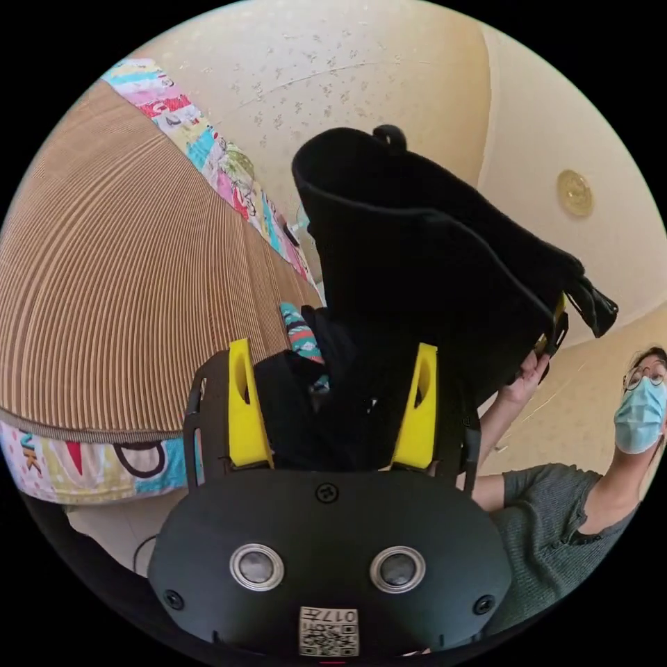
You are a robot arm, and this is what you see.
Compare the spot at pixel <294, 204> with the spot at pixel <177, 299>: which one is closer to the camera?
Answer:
the spot at pixel <177, 299>
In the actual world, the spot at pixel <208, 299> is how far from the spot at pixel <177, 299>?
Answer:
123 millimetres
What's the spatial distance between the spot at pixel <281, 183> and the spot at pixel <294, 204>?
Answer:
321 millimetres
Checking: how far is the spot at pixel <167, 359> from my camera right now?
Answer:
315 millimetres
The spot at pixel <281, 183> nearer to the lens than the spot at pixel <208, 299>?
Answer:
no
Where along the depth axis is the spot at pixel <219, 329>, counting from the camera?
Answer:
520 millimetres
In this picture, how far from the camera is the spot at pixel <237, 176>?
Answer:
1069 millimetres
